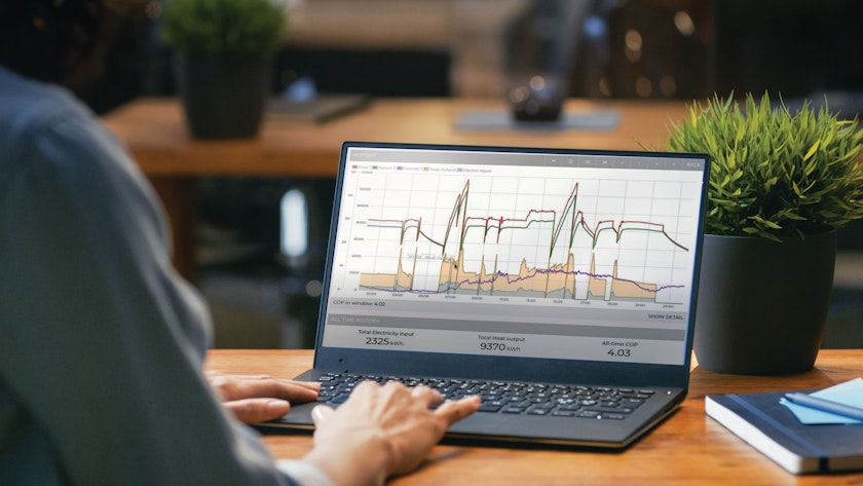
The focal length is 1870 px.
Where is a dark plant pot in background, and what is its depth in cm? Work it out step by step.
Pixel: (763, 303)
Edges: (709, 369), (830, 231)
Size in the image = sqrt((830 - 709)^2 + (369 - 231)^2) = 184 px
Physical size: about 15.4 cm
Distance from the camera = focal length * physical size / size in the image = 1870 * 15.4 / 184 = 156.5 cm
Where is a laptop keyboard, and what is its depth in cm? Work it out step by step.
Pixel: (509, 395)
Edges: (321, 382), (644, 401)
Size in the image = sqrt((644 - 321)^2 + (401 - 382)^2) = 324 px
Physical size: about 25.8 cm
Distance from the camera = focal length * physical size / size in the image = 1870 * 25.8 / 324 = 148.9 cm
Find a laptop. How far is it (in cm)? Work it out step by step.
Pixel: (514, 287)
Edges: (326, 274), (696, 293)
Size in the image = sqrt((696 - 326)^2 + (293 - 274)^2) = 370 px
Physical size: about 30.8 cm
Distance from the camera = focal length * physical size / size in the image = 1870 * 30.8 / 370 = 155.7 cm
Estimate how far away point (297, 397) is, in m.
1.486
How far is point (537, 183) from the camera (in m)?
1.577
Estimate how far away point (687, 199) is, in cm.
153.6
